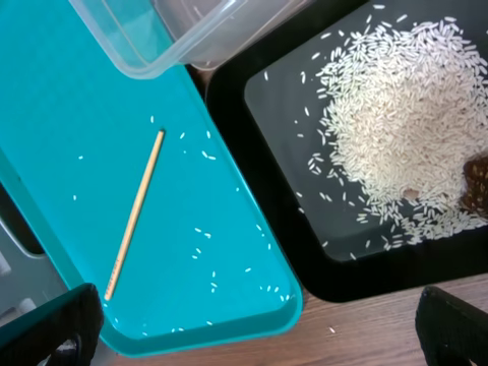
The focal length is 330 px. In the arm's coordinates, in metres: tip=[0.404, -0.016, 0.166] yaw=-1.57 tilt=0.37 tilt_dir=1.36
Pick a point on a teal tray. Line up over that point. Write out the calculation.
Teal tray: pixel (53, 112)
Spot straight below the gripper: (340, 156)
Gap right in the picture: about -0.295 m
Gap up in the picture: about 0.014 m
Picture right, in the arm's axes = (cos(yaw), sin(yaw)) = (cos(-1.57), sin(-1.57)) = (0.001, -1.000)
Picture up, in the arm's axes = (-sin(yaw), cos(yaw)) = (1.000, 0.001)
Move = gap right * picture right + gap up * picture up = -0.295 * (0.001, -1.000) + 0.014 * (1.000, 0.001) = (0.014, 0.295) m
Target = tip + move = (0.404, -0.016) + (0.014, 0.295) = (0.418, 0.279) m
Length of the move = sqrt(0.014^2 + 0.295^2) = 0.295 m
Lined up to begin with (within 0.02 m)? 0.295 >= 0.02, so no
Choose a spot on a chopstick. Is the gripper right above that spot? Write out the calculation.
Chopstick: pixel (143, 186)
Spot straight below the gripper: (340, 156)
Gap right in the picture: about -0.185 m
Gap up in the picture: about -0.051 m
Picture right, in the arm's axes = (cos(yaw), sin(yaw)) = (cos(-1.57), sin(-1.57)) = (0.001, -1.000)
Picture up, in the arm's axes = (-sin(yaw), cos(yaw)) = (1.000, 0.001)
Move = gap right * picture right + gap up * picture up = -0.185 * (0.001, -1.000) + (-0.051) * (1.000, 0.001) = (-0.051, 0.185) m
Target = tip + move = (0.404, -0.016) + (-0.051, 0.185) = (0.353, 0.169) m
Length of the move = sqrt((-0.051)^2 + 0.185^2) = 0.192 m
Lined up (within 0.02 m)? 0.192 >= 0.02, so no
